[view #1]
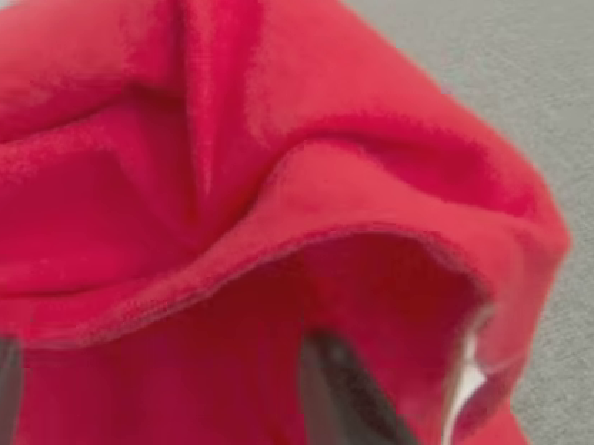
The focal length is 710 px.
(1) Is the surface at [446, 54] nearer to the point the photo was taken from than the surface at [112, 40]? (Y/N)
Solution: N
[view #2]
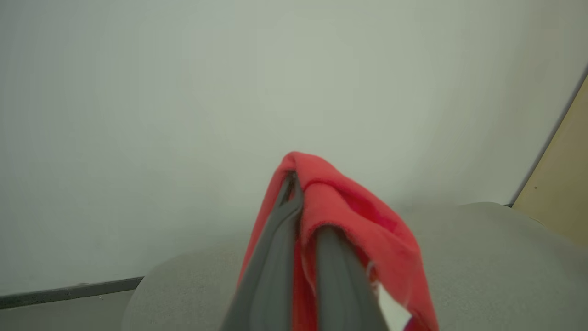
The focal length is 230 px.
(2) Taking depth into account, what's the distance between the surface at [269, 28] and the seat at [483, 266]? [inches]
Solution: 26.0
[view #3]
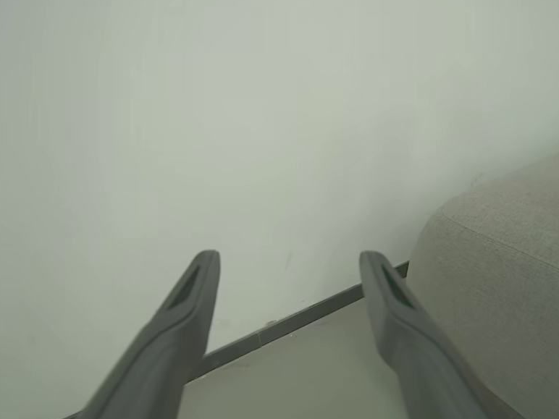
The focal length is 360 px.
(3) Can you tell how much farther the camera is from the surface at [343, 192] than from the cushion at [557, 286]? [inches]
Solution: 14.6
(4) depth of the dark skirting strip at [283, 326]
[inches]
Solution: 32.7
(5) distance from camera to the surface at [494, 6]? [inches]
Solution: 29.3
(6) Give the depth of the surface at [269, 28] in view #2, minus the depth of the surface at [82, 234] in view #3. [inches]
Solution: -3.2
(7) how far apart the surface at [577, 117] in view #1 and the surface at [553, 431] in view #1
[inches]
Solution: 6.5
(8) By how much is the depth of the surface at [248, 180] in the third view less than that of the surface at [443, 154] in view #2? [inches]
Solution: 11.0
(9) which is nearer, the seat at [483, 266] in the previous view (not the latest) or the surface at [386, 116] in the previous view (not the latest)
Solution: seat at [483, 266] in the previous view (not the latest)
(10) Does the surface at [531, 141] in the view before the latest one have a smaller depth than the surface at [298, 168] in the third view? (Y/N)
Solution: N
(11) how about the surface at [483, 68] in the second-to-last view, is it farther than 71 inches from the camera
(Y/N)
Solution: N
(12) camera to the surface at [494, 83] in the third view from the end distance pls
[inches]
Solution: 13.9
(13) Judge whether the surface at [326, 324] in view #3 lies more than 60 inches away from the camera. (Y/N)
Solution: N
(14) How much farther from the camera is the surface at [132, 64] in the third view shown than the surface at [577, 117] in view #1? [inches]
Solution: 7.4
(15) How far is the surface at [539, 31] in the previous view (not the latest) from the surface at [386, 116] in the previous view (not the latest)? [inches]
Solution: 26.2
